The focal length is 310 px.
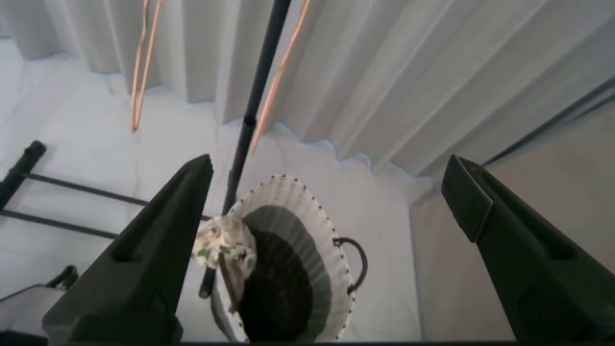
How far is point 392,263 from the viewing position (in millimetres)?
1360

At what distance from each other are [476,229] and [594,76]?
1.33 m

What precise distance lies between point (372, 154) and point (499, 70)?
634 mm

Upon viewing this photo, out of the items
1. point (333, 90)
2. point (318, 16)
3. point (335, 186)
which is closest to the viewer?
point (318, 16)

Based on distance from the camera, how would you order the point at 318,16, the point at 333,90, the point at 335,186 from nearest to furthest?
the point at 318,16 → the point at 333,90 → the point at 335,186

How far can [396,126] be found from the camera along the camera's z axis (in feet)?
4.40

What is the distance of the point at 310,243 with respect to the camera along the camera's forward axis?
0.98 m

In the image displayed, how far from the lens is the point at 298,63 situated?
3.764ft

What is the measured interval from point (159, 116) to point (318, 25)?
0.79 m

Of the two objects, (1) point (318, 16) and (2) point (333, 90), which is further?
(2) point (333, 90)

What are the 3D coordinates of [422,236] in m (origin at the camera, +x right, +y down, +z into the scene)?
(0.537, 0.300, 1.423)

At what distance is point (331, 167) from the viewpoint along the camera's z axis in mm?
1508

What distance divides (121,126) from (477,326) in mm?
1536

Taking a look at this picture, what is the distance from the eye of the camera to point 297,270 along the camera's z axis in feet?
3.54

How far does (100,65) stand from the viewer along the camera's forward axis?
1321 millimetres

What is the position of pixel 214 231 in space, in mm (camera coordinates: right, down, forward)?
(-184, 121, 629)

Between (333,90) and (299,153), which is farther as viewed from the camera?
(299,153)

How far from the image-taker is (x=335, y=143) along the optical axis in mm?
1541

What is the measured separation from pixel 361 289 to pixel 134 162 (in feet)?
3.41

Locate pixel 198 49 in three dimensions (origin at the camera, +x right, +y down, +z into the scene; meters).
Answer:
(-0.408, -0.466, 1.181)

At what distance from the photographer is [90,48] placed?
4.081 feet

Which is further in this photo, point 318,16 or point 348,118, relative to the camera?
point 348,118

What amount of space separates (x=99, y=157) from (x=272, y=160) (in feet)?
2.25
